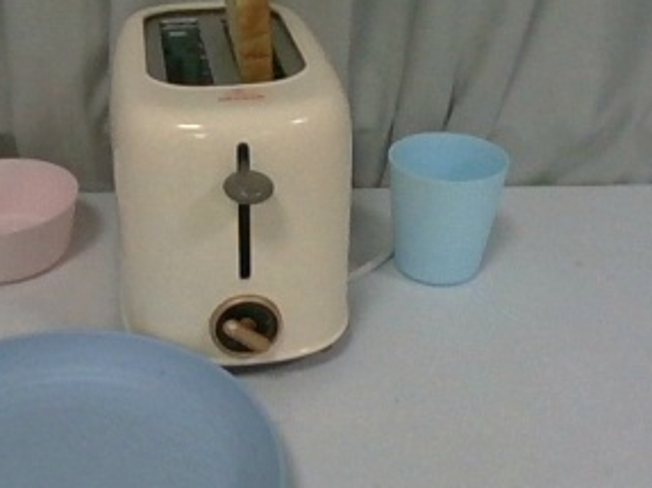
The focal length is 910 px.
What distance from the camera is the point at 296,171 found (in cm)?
46.3

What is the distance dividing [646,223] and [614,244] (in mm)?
45

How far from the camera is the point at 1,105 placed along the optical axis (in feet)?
2.112

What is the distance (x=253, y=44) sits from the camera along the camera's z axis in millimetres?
506

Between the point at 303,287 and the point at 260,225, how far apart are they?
4.7cm

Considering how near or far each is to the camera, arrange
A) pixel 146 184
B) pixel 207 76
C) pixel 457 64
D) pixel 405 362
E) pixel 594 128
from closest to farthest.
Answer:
pixel 146 184
pixel 207 76
pixel 405 362
pixel 457 64
pixel 594 128

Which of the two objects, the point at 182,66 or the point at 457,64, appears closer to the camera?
the point at 182,66

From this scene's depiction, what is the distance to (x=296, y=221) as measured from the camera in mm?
474

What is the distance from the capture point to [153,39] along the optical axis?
1.811 ft

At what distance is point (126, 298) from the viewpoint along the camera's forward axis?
0.513 meters

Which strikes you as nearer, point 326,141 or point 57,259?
point 326,141

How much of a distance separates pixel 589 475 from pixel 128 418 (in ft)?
0.775

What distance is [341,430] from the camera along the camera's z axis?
0.486 meters

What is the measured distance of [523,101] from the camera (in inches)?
27.30

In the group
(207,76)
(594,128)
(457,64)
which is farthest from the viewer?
(594,128)

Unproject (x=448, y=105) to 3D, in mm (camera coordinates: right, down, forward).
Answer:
(88, -102, 687)

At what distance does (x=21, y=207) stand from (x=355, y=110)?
0.257m

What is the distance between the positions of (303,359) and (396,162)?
14.1 cm

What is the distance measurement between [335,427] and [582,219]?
302 millimetres

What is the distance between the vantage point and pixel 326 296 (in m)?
0.506

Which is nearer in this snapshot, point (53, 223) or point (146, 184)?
point (146, 184)

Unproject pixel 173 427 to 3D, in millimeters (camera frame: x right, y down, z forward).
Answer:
(-80, 97, 469)

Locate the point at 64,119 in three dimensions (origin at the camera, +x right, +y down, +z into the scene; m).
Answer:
(-0.193, -0.093, 0.652)
